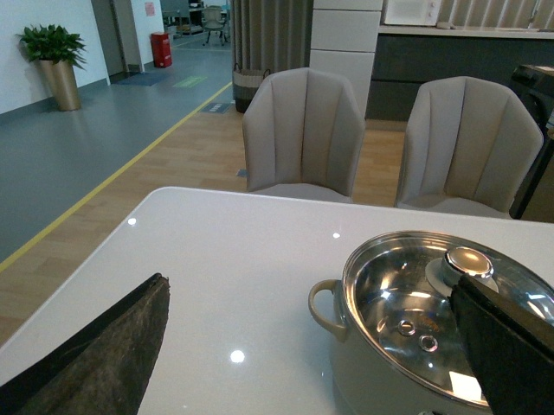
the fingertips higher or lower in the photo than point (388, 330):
higher
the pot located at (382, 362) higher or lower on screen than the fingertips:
lower
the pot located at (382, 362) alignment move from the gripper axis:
3.5 in to the right; 8.1 in down
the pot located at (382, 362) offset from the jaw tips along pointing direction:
5.0 in
